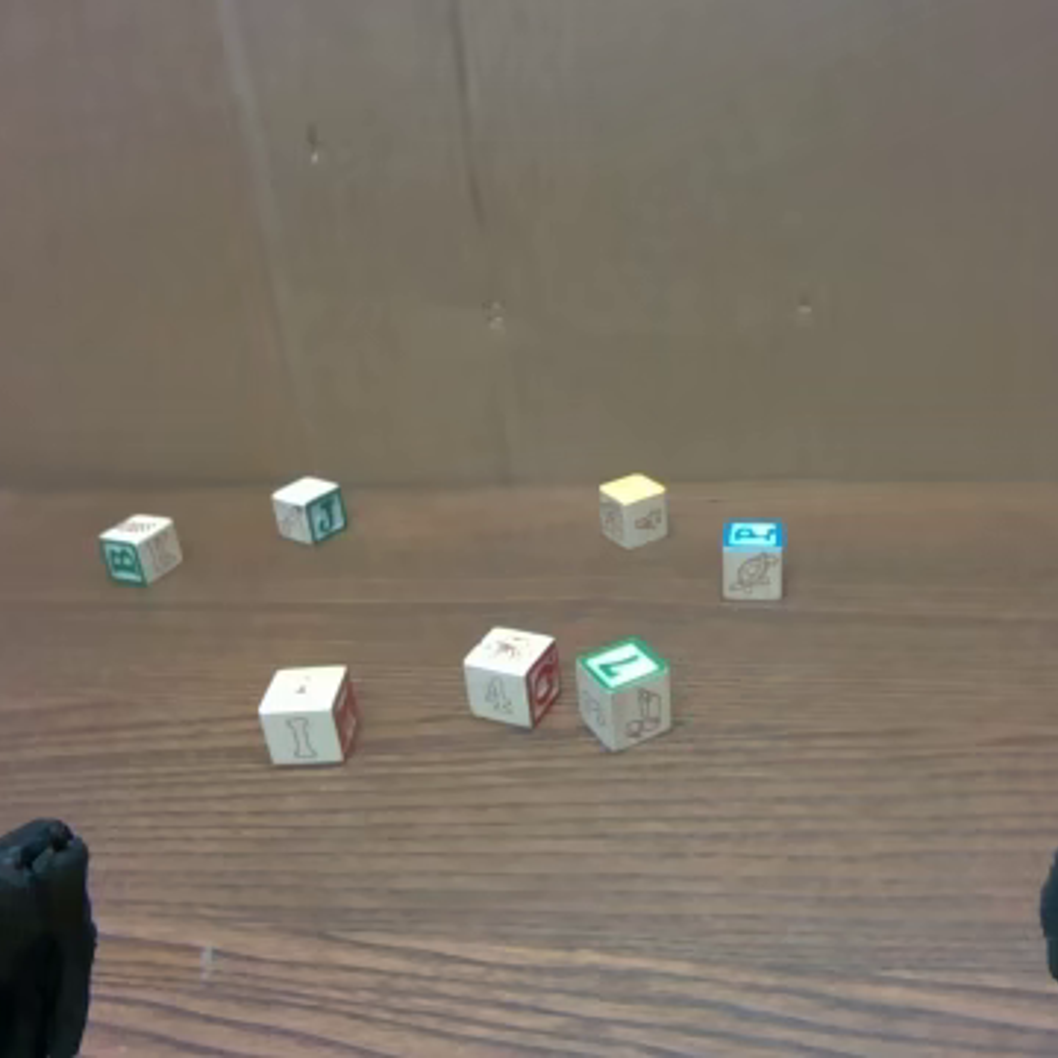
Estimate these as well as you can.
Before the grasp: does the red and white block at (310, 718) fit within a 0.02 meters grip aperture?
No
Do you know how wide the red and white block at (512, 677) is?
0.041 meters
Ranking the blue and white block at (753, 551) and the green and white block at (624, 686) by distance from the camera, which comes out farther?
The blue and white block
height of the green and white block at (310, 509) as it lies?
0.032 meters
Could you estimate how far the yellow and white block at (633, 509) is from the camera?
0.545 meters
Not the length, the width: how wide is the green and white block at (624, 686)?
0.038 meters
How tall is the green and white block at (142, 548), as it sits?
0.031 meters
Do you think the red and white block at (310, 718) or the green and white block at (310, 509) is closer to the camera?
The red and white block
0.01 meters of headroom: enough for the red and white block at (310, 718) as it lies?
No
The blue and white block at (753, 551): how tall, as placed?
0.032 meters
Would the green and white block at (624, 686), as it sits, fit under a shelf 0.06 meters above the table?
Yes
